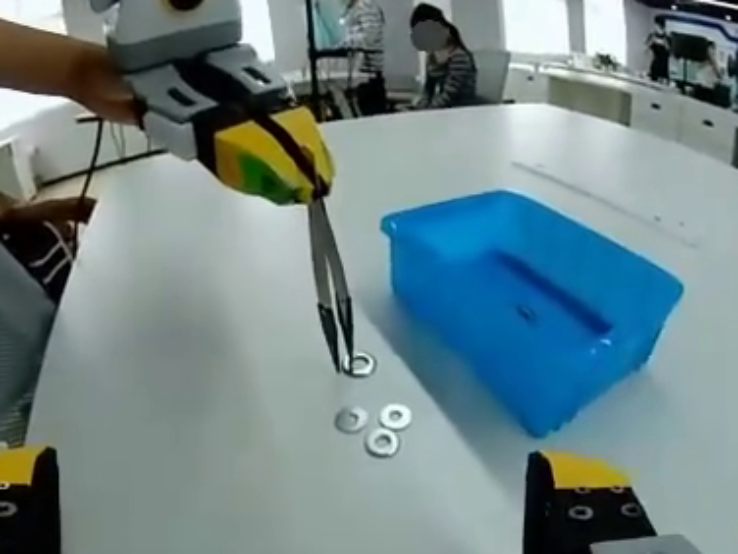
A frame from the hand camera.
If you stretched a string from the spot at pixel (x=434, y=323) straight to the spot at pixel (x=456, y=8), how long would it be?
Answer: Somewhere around 447.6 cm.
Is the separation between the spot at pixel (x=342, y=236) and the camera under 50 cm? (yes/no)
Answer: yes
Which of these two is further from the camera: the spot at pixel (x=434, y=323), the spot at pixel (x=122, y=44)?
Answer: The spot at pixel (x=434, y=323).
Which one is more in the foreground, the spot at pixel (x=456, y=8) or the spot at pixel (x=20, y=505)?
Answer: The spot at pixel (x=20, y=505) is closer.
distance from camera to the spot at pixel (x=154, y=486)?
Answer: It's roughly 15.3 cm from the lens.
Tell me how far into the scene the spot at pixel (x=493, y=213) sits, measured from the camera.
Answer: Maybe 31.1 cm.
